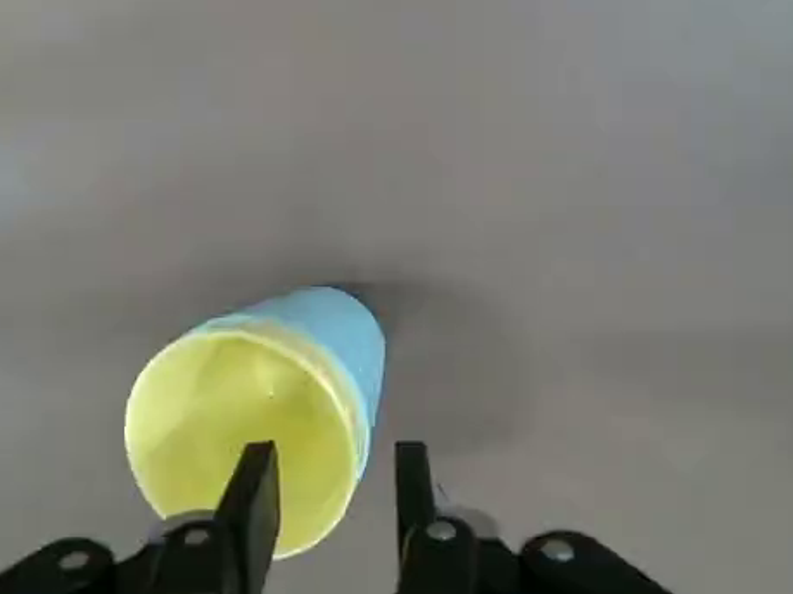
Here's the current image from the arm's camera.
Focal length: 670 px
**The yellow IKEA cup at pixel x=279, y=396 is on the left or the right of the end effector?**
left

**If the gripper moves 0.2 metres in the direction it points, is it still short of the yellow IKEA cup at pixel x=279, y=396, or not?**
no

